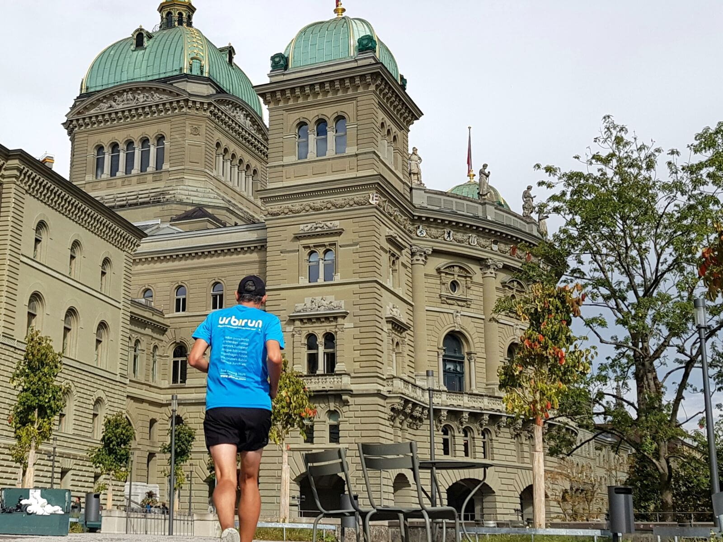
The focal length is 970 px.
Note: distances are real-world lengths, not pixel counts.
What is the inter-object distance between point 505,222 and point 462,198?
3544mm

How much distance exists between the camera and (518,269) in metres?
59.0

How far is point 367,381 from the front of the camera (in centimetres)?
4862

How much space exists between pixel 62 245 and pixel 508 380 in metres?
23.4

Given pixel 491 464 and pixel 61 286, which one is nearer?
pixel 491 464

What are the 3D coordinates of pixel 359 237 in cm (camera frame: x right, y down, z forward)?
(-13, -173, 5038)

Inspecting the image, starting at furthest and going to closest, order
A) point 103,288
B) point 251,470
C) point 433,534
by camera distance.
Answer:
point 103,288 > point 433,534 > point 251,470

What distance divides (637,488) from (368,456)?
28490 mm

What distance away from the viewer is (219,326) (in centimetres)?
833

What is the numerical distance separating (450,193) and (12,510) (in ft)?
139

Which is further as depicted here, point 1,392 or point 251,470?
point 1,392

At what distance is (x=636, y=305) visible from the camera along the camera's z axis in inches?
1335

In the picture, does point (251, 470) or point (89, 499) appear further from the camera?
point (89, 499)

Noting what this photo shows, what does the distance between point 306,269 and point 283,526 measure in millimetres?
23169

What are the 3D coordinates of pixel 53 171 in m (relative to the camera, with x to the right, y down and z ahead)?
(-13.94, -4.48, 43.78)

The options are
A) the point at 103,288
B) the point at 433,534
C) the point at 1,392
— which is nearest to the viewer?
the point at 433,534

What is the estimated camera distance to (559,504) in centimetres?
6059

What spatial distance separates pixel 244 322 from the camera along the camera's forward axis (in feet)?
27.2

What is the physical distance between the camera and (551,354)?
102ft

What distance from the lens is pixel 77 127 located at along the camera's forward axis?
7194cm

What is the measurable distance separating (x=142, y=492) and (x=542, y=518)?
3066 centimetres

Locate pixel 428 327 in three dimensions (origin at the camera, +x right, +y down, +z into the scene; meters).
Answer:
(3.84, 3.24, 55.75)

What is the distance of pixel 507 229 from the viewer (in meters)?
59.1
